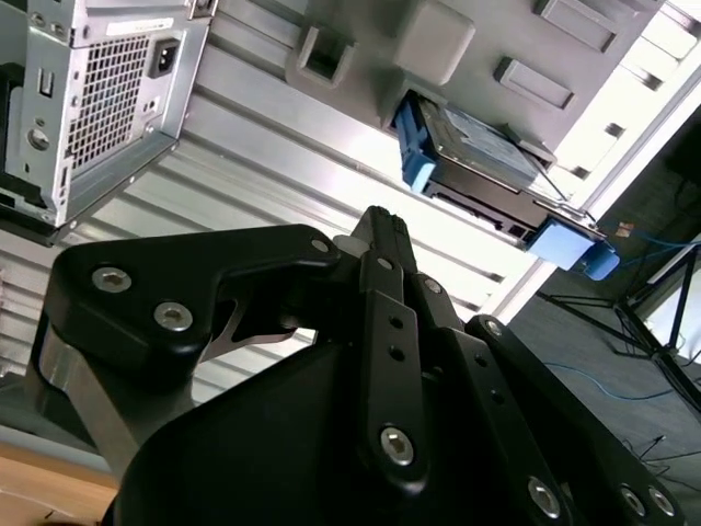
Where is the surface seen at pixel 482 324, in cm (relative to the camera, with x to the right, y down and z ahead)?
(3.6, 1.7, 11.7)

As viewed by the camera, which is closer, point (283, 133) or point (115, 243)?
point (115, 243)

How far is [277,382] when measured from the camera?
75 mm

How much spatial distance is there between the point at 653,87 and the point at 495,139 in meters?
0.144

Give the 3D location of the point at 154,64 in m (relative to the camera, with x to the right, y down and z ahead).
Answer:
(-0.126, -0.127, 0.278)

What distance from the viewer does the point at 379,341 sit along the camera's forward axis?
3.35 inches

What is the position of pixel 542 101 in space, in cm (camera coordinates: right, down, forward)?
(14.2, -11.7, 31.7)

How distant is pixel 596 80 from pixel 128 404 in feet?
1.193

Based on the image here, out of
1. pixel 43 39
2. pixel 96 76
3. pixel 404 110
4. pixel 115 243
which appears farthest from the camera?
pixel 404 110

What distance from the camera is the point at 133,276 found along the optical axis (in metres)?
0.078

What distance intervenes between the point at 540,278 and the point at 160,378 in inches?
16.05

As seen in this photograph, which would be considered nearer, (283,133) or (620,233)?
(283,133)

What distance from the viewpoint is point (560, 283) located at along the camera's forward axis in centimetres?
139.3

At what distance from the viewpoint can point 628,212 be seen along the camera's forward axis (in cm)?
125.4

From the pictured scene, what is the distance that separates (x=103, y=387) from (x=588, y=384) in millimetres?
1860

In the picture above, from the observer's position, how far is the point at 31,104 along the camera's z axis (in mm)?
178

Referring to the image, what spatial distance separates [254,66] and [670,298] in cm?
136.6

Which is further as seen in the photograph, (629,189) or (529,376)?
(629,189)

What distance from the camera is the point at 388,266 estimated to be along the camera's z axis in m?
0.122

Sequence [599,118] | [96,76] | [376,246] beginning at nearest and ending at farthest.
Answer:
[376,246], [96,76], [599,118]

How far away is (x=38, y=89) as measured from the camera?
0.175m

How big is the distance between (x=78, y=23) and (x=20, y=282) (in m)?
0.386

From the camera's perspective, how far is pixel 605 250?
0.217 m
